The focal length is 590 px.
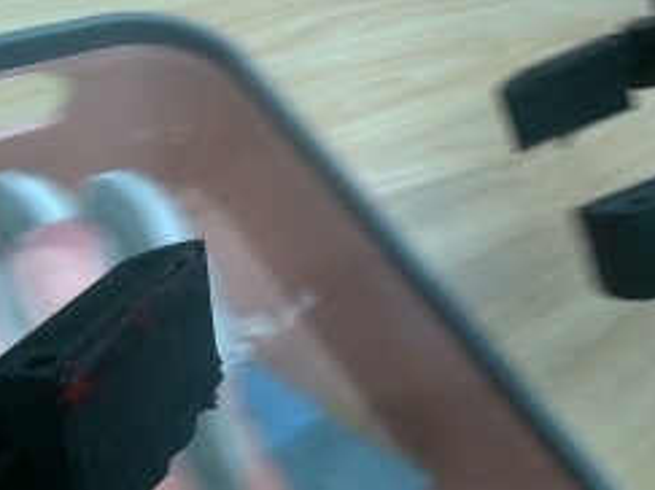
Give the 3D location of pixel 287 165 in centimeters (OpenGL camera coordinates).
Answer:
(-1.4, 2.9, -21.6)

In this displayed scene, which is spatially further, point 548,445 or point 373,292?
point 373,292

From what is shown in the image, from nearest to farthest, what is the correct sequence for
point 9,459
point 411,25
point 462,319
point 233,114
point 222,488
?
1. point 9,459
2. point 222,488
3. point 462,319
4. point 233,114
5. point 411,25

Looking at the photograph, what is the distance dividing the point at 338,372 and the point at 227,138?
0.11 m

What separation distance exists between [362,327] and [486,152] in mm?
179

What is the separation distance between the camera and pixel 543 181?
0.34 metres

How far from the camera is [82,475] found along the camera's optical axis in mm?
66

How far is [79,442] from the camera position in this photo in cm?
6.6

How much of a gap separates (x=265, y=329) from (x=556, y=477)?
13.9 cm

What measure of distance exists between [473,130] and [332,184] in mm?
191

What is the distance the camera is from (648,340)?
0.937 ft

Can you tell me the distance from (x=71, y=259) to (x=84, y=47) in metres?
0.09

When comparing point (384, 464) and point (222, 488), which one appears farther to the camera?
point (384, 464)

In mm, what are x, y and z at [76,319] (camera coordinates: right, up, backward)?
(-29, -9, -74)

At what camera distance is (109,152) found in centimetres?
26.3

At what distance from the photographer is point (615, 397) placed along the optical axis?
264 mm

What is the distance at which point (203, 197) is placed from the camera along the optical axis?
28.5 cm

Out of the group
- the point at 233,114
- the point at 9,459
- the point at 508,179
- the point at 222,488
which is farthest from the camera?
the point at 508,179

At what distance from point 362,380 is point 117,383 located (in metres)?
0.17

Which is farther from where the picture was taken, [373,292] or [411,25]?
[411,25]

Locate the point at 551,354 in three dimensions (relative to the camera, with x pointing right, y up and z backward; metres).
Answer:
(0.109, -0.053, -0.273)

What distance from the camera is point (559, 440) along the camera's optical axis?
0.15 metres

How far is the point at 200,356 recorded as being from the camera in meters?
0.09
